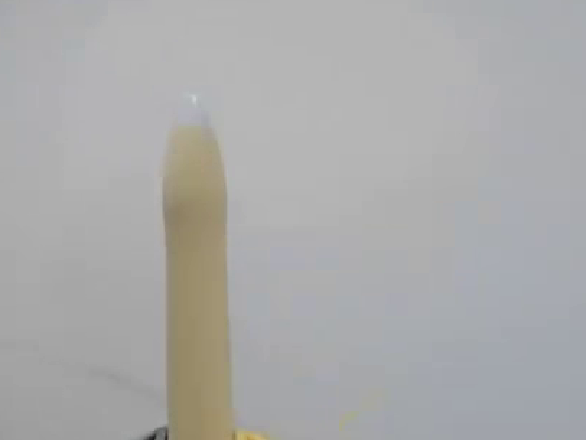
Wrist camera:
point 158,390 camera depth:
57 centimeters.
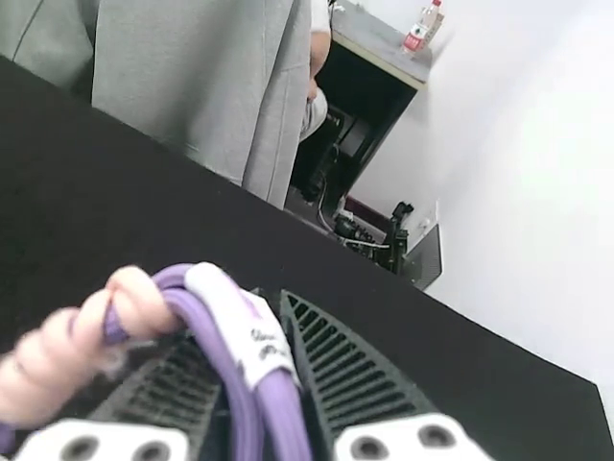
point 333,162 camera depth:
191 centimeters.
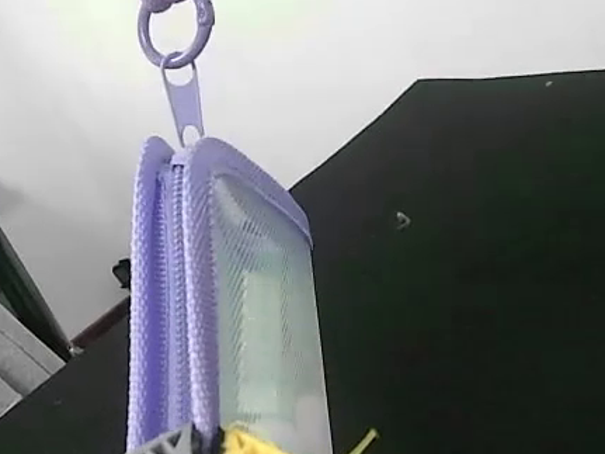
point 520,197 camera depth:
41 centimeters.
